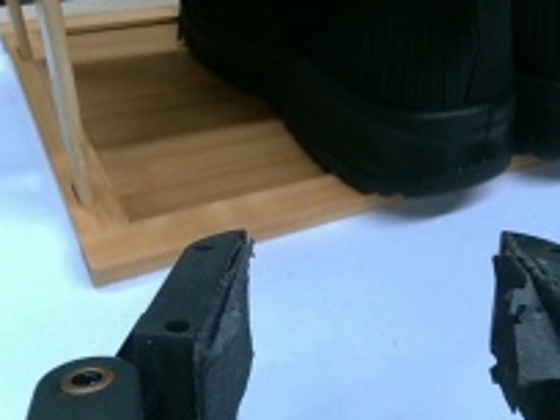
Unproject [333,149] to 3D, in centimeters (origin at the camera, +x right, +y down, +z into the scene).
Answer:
(2.4, -2.6, 26.2)

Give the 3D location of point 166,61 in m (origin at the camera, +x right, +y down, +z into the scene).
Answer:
(-0.065, -0.086, 0.358)

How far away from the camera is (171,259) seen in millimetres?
231

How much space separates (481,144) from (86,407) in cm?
20.8

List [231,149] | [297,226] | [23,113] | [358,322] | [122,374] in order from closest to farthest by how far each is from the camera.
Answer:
[122,374], [358,322], [297,226], [231,149], [23,113]

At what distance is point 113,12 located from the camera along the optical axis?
0.40 meters

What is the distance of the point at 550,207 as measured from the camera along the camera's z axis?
0.913 feet

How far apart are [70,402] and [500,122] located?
0.706ft

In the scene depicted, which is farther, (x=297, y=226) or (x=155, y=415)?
(x=297, y=226)

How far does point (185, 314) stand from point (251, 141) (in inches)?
8.84

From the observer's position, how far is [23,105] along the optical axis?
0.32 meters

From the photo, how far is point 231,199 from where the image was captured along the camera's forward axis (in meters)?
0.25

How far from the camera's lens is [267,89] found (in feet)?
1.04

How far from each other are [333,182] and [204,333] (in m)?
0.20

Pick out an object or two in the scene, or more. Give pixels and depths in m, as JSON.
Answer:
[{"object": "shoes", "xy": [429, 45], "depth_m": 0.224}]

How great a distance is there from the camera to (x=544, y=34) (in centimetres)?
26.7

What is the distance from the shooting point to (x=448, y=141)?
234mm

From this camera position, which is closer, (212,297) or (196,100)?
(212,297)
